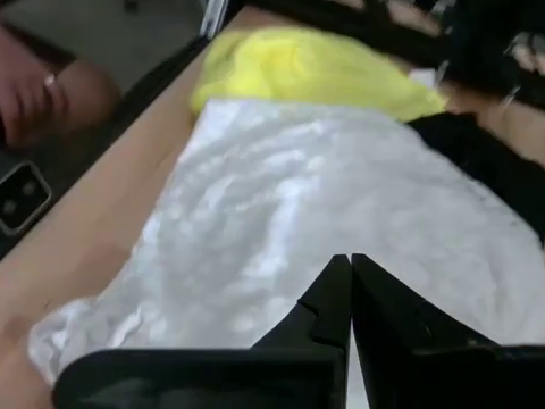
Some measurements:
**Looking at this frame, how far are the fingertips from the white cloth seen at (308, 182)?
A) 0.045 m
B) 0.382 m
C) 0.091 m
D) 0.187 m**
D

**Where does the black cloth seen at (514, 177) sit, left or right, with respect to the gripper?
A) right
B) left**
A

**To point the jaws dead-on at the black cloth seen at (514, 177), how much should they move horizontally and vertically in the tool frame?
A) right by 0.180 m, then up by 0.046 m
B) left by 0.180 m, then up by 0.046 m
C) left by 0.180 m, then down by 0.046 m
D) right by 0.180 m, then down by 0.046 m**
D

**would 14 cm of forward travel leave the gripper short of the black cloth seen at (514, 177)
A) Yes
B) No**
A

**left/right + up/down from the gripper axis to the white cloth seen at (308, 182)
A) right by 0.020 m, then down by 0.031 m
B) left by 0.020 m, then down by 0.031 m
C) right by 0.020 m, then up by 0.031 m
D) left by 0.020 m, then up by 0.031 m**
B

